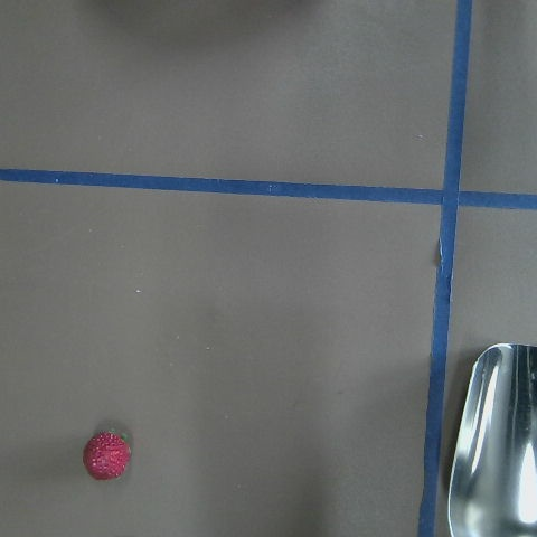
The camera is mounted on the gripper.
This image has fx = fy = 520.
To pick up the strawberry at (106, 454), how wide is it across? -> approximately 1.2 inches
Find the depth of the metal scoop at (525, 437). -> approximately 12.6 inches
